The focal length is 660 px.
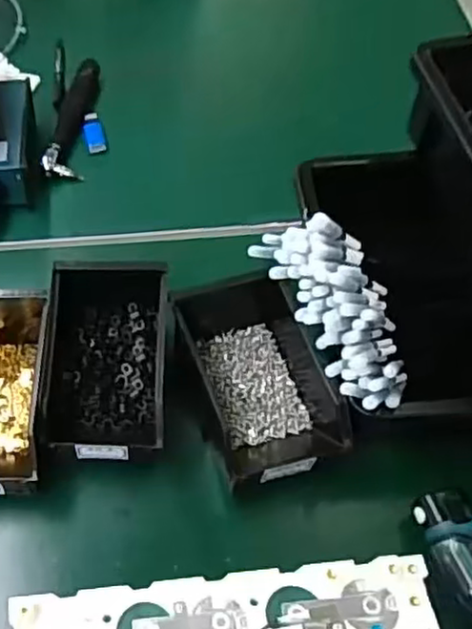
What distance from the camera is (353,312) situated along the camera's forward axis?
1.742ft

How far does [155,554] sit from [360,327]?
23.9 cm

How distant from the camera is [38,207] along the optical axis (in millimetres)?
744

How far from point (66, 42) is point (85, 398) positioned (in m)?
0.576

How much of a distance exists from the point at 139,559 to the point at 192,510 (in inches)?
2.50

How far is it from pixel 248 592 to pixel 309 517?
21.3 cm

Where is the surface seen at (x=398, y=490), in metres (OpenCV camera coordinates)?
(0.136, 0.157, 0.591)

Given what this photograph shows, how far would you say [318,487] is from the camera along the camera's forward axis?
1.937 feet

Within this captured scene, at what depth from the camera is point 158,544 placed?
52.2cm

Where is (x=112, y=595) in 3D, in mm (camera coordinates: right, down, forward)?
(-69, 161, 351)

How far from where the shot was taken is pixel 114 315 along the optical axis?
621 mm

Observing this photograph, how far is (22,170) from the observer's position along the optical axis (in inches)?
27.50

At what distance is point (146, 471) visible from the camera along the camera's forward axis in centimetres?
56.4

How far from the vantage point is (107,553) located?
0.510 metres

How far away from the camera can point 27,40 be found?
933mm

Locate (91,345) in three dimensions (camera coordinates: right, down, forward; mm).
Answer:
(-136, 31, 602)
